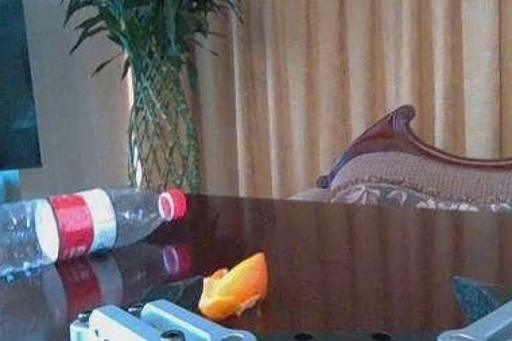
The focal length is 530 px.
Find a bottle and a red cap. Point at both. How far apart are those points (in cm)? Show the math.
Bottle: at (18, 236), depth ≈ 45.9 cm
Red cap: at (173, 201), depth ≈ 57.4 cm
Difference in the image plane ≈ 11.0 cm
Depth difference = 57.4 - 45.9 = 11.5 cm
Distance = √(difference in the image plane² + depth difference²) = √(11.0² + 11.5²) = 15.9 cm
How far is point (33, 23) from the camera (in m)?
2.54
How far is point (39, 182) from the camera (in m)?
2.61
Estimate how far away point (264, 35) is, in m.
2.67
